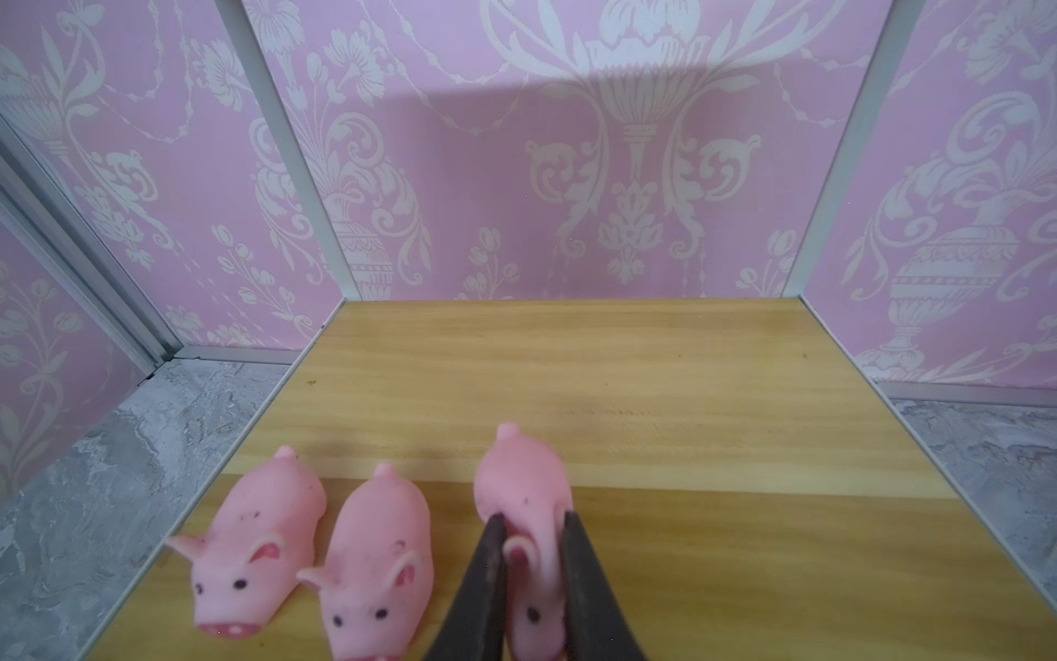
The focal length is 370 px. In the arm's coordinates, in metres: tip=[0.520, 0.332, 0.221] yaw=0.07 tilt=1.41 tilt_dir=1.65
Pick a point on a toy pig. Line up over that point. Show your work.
Toy pig: at (248, 558)
Going straight down, the gripper lands at: (531, 536)
Error right in the image ~ -0.082 m
Error up in the image ~ 0.001 m
Image right, in the arm's axes = (cos(yaw), sin(yaw)) = (cos(0.07), sin(0.07)) = (0.998, 0.070)
Image up, in the arm's axes = (-sin(yaw), cos(yaw)) = (-0.070, 0.998)
Move = error right * image right + error up * image up = -0.082 * (0.998, 0.070) + 0.001 * (-0.070, 0.998) = (-0.082, -0.005) m
New position = tip + move = (0.520, 0.332) + (-0.082, -0.005) = (0.438, 0.327) m
Distance to move = sqrt((-0.082)**2 + (-0.005)**2) = 0.082 m
Lined up already (within 0.02 m)? 0.082 >= 0.02, so no
